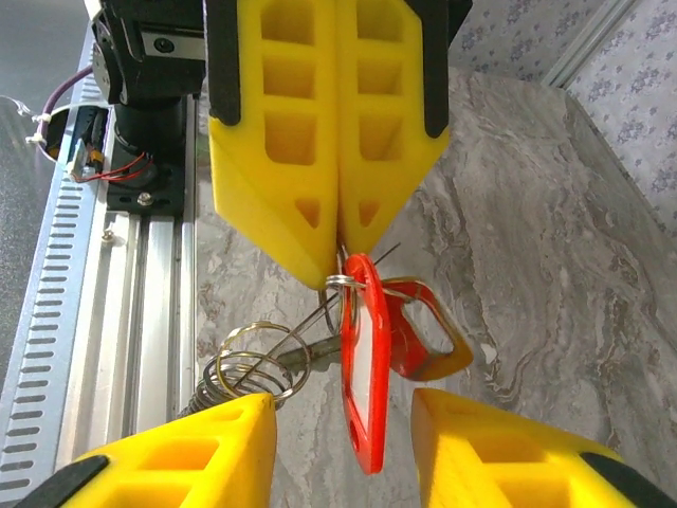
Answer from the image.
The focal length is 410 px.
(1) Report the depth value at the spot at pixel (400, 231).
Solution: 48.6 cm
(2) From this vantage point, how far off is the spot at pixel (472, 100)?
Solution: 69.8 cm
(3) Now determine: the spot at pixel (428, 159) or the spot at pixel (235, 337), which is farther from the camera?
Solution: the spot at pixel (235, 337)
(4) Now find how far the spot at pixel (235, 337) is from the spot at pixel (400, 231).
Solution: 23.1 cm
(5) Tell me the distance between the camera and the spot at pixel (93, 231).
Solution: 37.6 cm
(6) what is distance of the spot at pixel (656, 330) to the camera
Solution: 52.5 cm
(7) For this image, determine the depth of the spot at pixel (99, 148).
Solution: 42.6 cm
